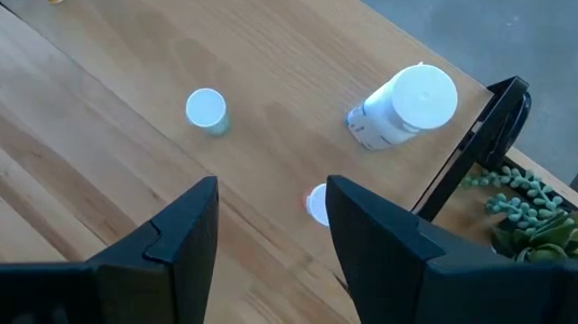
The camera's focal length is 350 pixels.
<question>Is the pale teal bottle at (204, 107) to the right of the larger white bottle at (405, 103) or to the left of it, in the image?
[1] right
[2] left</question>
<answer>[2]</answer>
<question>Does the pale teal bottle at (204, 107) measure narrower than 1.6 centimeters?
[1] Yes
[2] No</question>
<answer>[2]</answer>
